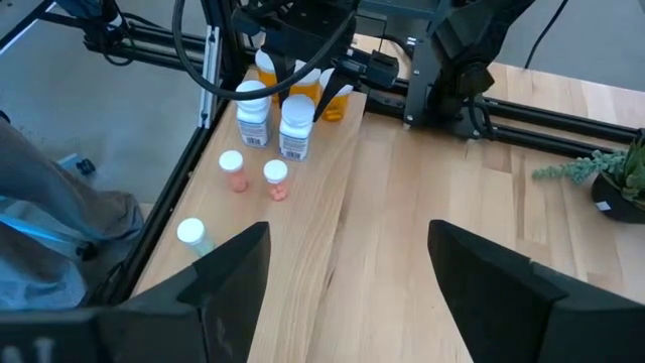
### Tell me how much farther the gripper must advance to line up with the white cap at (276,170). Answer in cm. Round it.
25 centimeters

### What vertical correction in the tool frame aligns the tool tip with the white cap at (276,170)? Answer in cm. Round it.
down: 7 centimeters

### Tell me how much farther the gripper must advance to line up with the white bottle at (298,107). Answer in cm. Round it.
29 centimeters

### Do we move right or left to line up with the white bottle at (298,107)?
left

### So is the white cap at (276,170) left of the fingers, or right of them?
left

